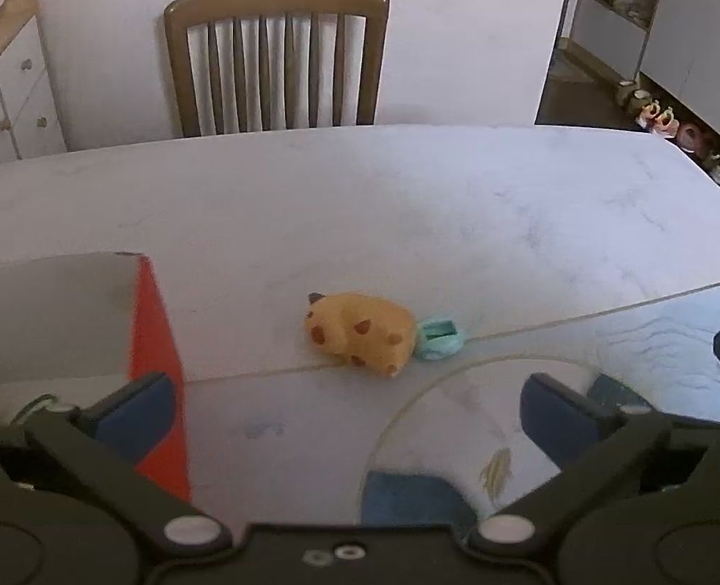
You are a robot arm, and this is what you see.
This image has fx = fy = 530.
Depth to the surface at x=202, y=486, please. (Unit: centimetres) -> 29.7
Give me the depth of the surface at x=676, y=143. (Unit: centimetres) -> 212.1
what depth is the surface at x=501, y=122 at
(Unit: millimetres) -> 1420
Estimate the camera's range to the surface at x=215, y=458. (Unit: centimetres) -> 31.0
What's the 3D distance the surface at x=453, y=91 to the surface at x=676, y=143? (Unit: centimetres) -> 149.6
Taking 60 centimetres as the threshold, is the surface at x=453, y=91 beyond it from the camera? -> yes
